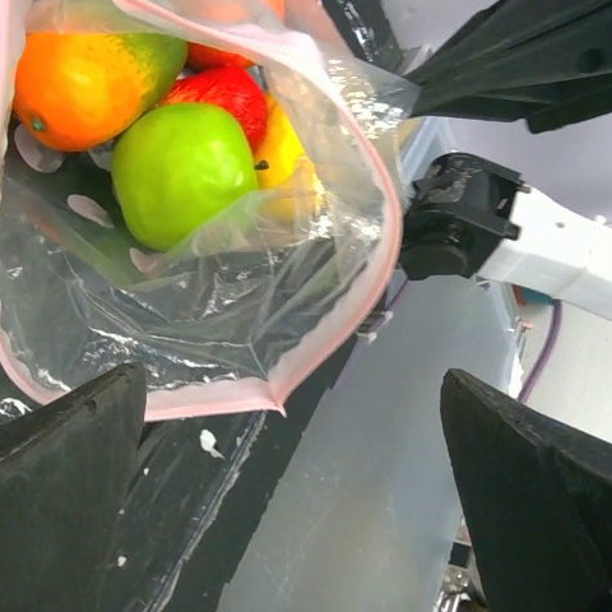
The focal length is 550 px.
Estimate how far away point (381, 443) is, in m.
0.573
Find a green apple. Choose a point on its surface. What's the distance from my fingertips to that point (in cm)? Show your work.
Where the fingertips would meet: at (289, 377), depth ≈ 14.9 cm
Green apple: at (182, 171), depth ≈ 26.3 cm
Ahead = object depth - fingertip depth = 26.3 - 14.9 = 11.4 cm
Right of the fingertips ≈ -5.3 cm
Down from the fingertips ≈ -8.5 cm
Straight-line distance = sqrt(ahead^2 + right^2 + down^2) = sqrt(11.4^2 + (-5.3)^2 + (-8.5)^2) = 15.2 cm
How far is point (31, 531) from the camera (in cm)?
8.5
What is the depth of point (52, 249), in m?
0.286
